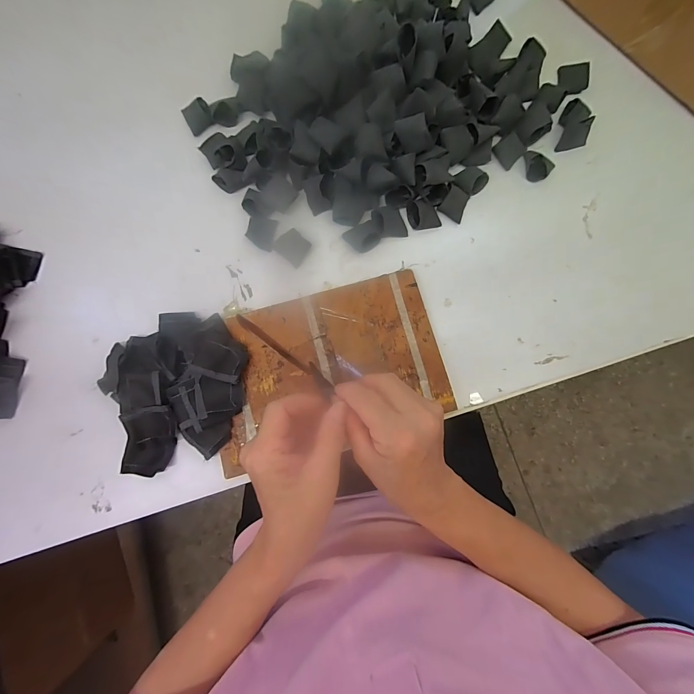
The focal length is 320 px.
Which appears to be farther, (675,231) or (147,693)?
(675,231)

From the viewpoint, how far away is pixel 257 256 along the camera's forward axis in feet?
1.314

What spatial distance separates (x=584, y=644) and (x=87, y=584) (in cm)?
108.6

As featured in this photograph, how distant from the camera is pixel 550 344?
387 mm

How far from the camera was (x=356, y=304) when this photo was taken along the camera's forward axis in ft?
1.244

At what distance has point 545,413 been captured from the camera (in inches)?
44.43

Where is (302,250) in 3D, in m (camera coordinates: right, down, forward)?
(-0.056, -0.122, 0.398)

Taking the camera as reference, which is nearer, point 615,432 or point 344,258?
point 344,258

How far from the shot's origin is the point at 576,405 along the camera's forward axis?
1.132 metres

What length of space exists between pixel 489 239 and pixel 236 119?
0.373 meters

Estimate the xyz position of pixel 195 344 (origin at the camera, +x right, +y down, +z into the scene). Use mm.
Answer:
(-172, -3, 359)

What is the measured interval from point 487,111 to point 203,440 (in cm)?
52.6

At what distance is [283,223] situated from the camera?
1.327 ft

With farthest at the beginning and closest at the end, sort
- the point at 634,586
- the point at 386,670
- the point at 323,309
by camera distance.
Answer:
the point at 634,586 → the point at 323,309 → the point at 386,670

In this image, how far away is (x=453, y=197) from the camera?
40.4 centimetres

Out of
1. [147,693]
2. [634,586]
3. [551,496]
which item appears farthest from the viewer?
[551,496]

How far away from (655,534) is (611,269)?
1.101 meters

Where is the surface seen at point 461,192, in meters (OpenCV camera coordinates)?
(0.147, -0.198, 0.405)

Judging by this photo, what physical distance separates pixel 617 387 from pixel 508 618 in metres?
1.264

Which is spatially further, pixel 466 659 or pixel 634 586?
pixel 634 586

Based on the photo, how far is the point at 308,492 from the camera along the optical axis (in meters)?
0.214

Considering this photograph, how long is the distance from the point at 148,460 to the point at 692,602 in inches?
42.62

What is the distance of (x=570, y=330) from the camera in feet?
1.297
